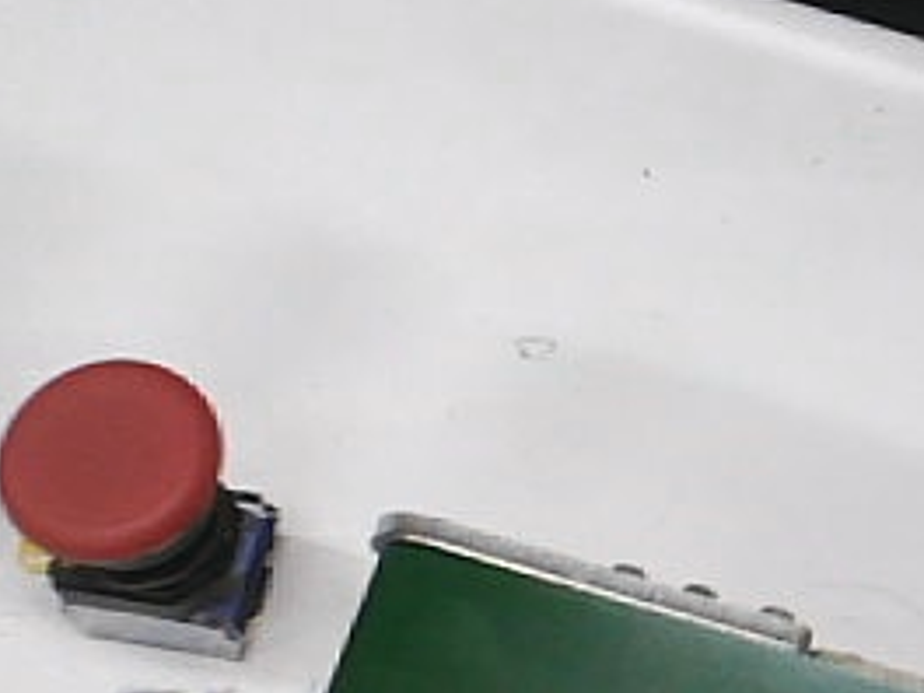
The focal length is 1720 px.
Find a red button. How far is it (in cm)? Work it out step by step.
Position in the image: (110, 456)
Opposite edges: (1, 462), (218, 462)
Apparent size = 218 - 1 = 217 px
Real size ≈ 3.6 cm
Distance = focal length × real size / apparent size = 1720 × 3.6 / 217 = 28.5 cm
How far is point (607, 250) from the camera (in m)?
0.414
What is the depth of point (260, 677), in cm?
36.3
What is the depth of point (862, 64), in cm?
44.4
